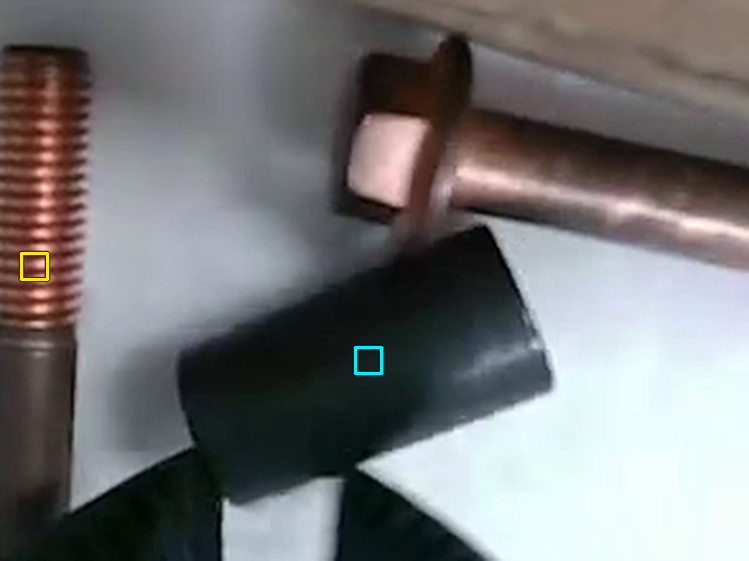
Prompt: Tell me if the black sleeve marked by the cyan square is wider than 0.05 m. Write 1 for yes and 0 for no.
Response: 0

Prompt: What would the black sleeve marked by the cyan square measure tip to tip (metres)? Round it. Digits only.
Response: 0.04

